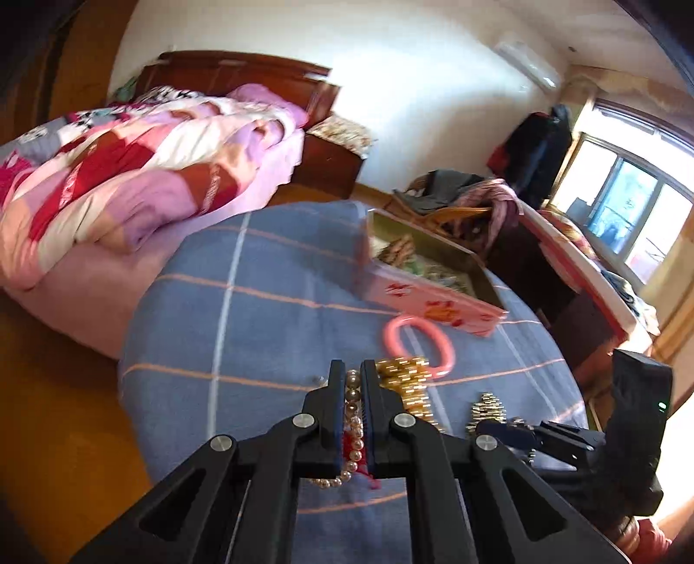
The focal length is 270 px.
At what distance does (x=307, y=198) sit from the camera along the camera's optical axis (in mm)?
1923

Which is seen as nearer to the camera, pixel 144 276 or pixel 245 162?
pixel 144 276

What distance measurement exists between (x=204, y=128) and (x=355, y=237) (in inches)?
27.25

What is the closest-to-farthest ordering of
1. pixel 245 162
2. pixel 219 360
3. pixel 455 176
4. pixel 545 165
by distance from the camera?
pixel 219 360
pixel 245 162
pixel 455 176
pixel 545 165

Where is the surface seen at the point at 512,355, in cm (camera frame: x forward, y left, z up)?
(31.1, -22.2, -7.7)

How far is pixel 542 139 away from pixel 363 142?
152.7 centimetres

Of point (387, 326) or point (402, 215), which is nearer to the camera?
point (387, 326)

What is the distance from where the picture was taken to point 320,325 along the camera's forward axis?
231 mm

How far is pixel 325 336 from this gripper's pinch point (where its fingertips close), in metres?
0.095

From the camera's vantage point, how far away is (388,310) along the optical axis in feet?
0.927

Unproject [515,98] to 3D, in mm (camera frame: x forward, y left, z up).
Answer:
(1728, -1674, 2038)

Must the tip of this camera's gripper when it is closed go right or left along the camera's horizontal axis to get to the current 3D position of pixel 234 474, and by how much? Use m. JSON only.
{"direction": "left", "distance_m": 0.031}

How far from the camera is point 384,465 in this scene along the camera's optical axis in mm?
63

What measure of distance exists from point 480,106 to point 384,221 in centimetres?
260.1

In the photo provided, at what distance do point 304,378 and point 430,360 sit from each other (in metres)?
0.129

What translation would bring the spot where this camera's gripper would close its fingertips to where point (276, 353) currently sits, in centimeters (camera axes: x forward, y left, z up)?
(5.9, 5.4, -0.6)

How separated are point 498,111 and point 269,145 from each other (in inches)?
91.47

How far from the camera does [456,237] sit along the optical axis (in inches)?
50.24

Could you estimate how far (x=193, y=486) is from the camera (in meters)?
0.047

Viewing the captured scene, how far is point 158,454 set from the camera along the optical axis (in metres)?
0.099

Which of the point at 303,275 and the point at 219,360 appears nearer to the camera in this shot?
the point at 219,360

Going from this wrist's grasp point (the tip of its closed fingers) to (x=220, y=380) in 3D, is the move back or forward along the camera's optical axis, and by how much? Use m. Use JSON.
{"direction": "forward", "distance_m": 0.021}

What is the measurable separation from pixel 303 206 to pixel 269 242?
0.119 meters

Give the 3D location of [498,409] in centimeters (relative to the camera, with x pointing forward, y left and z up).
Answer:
(22.2, -14.9, -11.1)

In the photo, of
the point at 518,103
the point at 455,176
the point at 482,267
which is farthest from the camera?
the point at 518,103

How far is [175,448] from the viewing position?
106mm

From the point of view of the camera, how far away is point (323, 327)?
230 mm
